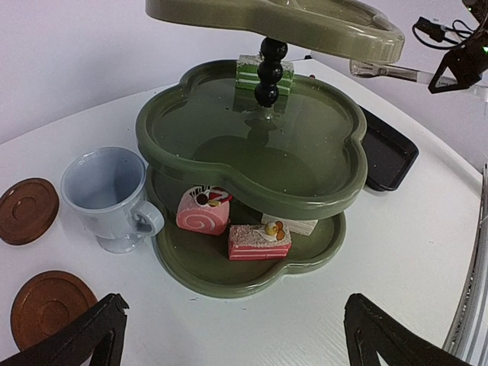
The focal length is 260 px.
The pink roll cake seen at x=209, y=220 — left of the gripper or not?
Yes.

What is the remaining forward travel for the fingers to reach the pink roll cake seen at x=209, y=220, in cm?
17.5cm.

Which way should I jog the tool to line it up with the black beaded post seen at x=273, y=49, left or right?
Right.

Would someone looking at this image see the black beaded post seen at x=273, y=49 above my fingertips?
Yes.

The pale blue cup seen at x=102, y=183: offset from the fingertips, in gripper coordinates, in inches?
Left by 6.0in, down by 1.2in and forward by 6.9in.

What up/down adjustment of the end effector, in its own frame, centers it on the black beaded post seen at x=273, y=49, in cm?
Up by 10.0cm.

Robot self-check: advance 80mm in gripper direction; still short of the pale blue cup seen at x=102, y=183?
Yes.

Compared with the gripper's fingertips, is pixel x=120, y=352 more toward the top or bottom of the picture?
Bottom.

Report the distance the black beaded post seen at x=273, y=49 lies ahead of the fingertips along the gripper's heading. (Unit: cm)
16.0cm.

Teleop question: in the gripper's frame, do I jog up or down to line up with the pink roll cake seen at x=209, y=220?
Down.

